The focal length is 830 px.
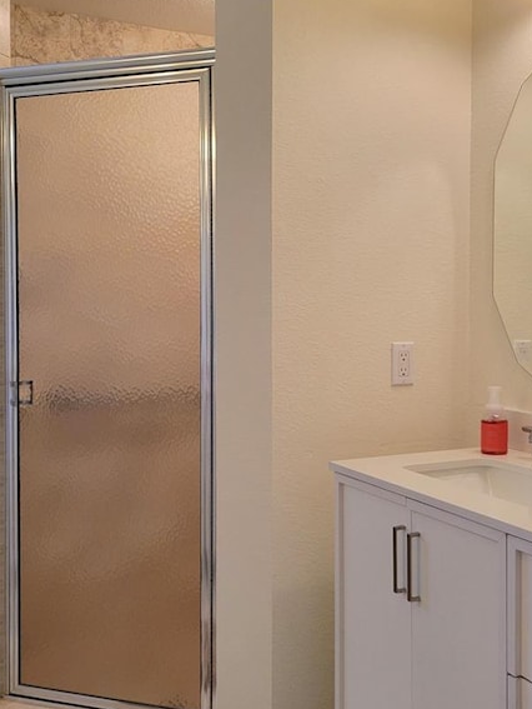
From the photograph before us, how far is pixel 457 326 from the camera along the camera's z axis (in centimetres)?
233

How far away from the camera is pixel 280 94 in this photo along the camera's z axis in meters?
2.06

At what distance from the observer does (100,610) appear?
2457 mm

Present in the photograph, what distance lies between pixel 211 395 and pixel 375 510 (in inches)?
24.6

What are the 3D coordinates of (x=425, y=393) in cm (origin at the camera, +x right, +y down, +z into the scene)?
(44, 11, 230)

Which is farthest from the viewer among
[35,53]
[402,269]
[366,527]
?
[35,53]

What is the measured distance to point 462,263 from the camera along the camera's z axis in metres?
2.32

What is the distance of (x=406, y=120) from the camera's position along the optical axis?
2.22 metres

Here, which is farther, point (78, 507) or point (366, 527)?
point (78, 507)

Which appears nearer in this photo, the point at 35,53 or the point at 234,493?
the point at 234,493

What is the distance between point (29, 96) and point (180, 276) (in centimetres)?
71

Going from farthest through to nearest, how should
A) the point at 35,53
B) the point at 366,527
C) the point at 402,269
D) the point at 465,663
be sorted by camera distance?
the point at 35,53 > the point at 402,269 > the point at 366,527 > the point at 465,663

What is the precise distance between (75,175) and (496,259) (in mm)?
1219

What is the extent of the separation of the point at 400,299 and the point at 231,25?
84 cm

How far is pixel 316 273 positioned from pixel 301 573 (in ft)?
2.54

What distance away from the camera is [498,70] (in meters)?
2.20

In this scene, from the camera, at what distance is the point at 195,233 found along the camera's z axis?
2305mm

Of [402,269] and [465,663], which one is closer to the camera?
[465,663]

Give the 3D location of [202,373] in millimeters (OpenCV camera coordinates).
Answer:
(-172, 51, 2299)

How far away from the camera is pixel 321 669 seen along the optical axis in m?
2.20

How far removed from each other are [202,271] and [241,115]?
44 cm

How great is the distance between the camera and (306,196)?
2109 mm

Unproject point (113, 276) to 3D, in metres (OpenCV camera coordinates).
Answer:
(-0.44, -0.22, 2.39)
